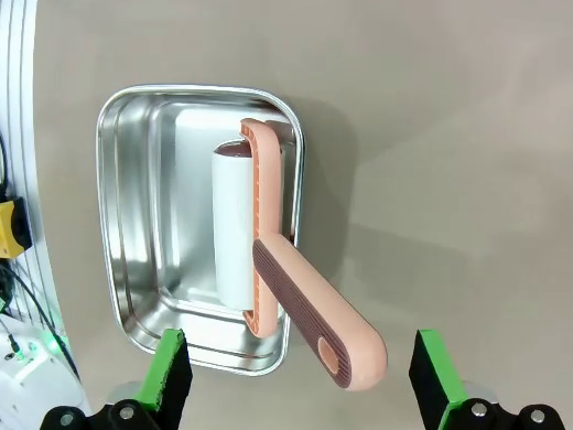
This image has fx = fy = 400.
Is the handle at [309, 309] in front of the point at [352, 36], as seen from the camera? yep
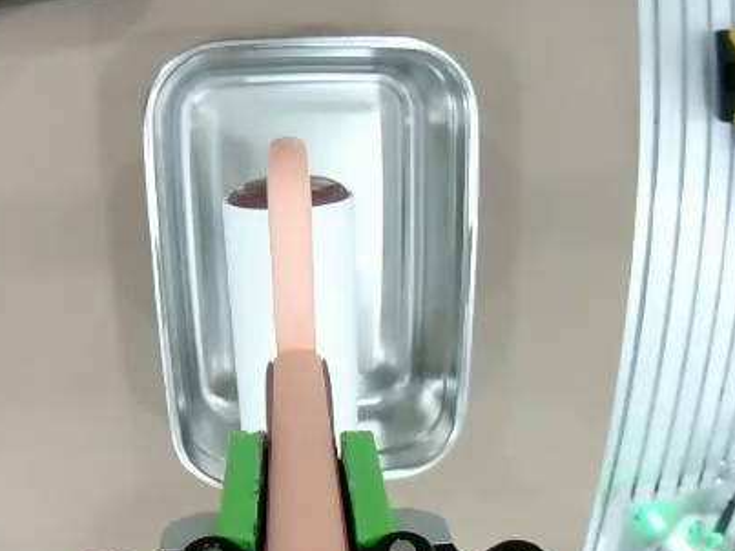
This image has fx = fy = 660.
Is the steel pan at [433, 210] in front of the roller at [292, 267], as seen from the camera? nope
